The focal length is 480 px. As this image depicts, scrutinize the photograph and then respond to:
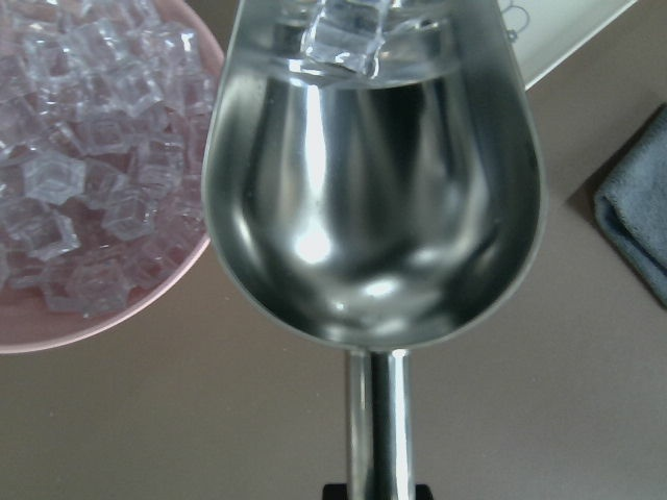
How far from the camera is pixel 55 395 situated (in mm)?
296

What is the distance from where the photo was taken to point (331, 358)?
31.9cm

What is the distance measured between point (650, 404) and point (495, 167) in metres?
0.27

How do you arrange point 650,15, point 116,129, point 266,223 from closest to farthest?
point 266,223
point 116,129
point 650,15

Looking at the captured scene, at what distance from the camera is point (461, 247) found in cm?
16.0

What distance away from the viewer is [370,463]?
98mm

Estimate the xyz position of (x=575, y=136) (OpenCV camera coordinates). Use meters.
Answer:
(0.184, -0.085, 0.367)

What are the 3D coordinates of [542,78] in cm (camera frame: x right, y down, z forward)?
(16.0, -13.1, 37.0)

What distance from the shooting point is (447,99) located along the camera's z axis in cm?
17.6

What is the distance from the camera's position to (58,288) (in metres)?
0.27

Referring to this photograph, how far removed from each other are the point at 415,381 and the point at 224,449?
13.0 cm

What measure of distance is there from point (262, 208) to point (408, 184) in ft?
0.17

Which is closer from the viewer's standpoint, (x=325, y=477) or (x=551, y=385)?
(x=325, y=477)

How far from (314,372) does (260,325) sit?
4.7 cm

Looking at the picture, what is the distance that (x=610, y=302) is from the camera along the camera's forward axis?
0.35 metres

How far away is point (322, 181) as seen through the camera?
15.7 centimetres

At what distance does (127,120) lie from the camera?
28.6 cm

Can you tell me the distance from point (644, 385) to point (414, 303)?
0.939 feet

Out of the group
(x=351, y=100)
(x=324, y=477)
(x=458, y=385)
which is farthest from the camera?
(x=458, y=385)

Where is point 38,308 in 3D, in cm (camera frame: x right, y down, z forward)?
(-16.2, 3.3, 26.2)

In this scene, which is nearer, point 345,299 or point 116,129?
point 345,299

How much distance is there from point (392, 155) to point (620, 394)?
28.6cm

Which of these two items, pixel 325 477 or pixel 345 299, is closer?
pixel 345 299
